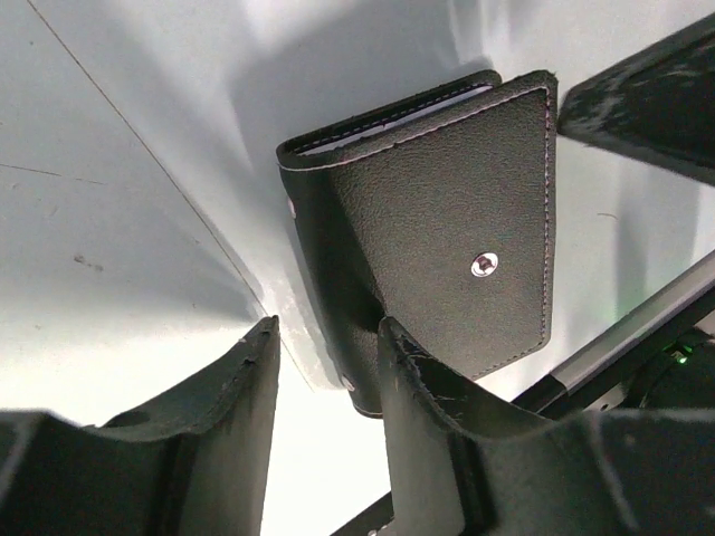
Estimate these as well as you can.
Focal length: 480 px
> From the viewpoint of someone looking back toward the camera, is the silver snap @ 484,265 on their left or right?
left
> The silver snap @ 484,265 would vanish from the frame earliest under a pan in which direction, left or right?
left
